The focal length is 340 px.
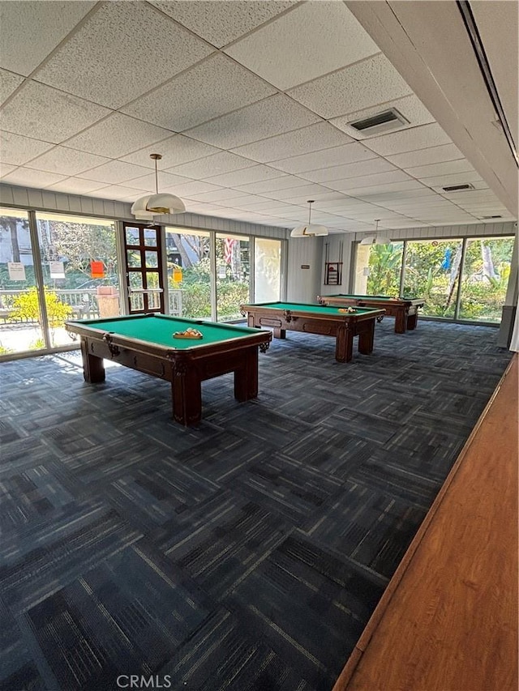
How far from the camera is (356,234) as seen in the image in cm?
1036

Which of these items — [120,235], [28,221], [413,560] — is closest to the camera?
[413,560]

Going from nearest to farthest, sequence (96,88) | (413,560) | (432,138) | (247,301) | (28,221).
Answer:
(413,560) < (96,88) < (432,138) < (28,221) < (247,301)

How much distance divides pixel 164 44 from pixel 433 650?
285cm

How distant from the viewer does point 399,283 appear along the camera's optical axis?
10219 millimetres

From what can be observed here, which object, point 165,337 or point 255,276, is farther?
point 255,276

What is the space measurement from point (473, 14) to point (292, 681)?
2.61 metres

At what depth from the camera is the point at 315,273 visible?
1086 centimetres

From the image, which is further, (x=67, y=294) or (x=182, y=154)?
(x=67, y=294)

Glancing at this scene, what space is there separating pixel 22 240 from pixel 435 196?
6.56 m

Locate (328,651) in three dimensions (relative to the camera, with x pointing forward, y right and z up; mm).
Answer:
(1259, 253, -1130)

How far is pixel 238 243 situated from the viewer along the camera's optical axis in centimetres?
908

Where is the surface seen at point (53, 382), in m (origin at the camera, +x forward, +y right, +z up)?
(4.23, -2.56, -0.46)

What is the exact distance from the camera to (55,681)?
1161mm

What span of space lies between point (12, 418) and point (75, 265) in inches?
146

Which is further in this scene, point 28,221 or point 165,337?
point 28,221

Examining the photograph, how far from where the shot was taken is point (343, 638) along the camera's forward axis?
1304 millimetres

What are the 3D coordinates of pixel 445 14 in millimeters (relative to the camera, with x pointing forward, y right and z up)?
(1391, 758, 1351)

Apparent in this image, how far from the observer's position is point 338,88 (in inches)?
88.8

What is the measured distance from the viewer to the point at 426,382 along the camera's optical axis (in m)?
4.32

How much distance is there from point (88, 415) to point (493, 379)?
480 centimetres

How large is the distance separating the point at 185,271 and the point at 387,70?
637 centimetres

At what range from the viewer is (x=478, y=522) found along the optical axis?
1557 millimetres
